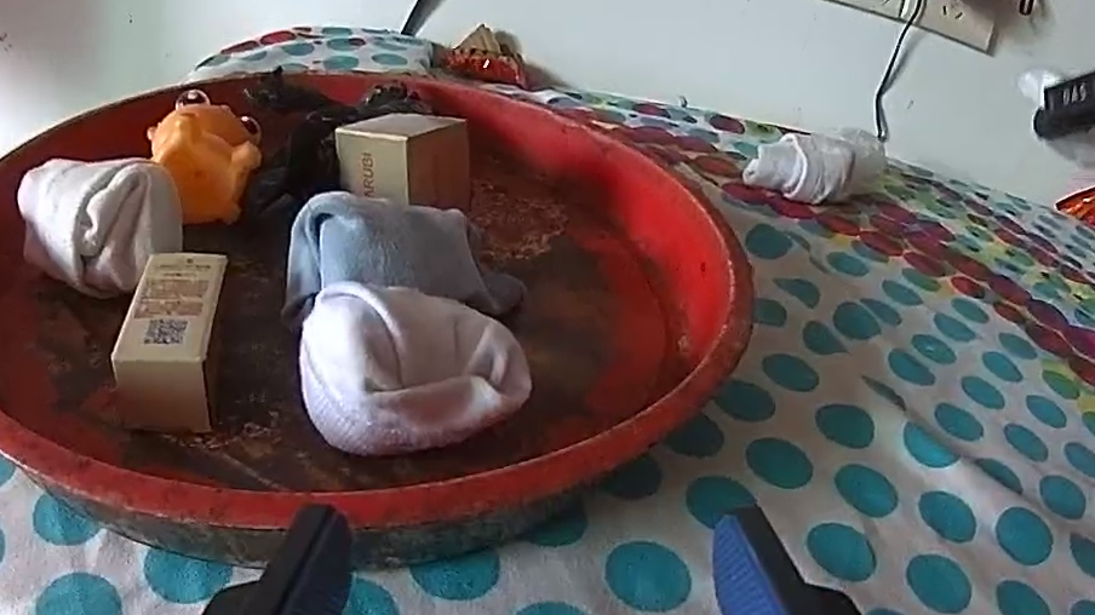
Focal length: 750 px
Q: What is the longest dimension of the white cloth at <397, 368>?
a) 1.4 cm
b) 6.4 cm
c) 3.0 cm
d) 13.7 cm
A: b
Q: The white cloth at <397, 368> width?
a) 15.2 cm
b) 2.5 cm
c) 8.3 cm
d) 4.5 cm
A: d
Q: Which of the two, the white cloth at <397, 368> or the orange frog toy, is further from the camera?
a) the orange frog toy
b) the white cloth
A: a
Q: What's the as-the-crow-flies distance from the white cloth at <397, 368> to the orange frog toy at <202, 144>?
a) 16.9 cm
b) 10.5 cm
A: a
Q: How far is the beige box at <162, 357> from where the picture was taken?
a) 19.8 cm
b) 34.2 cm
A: a
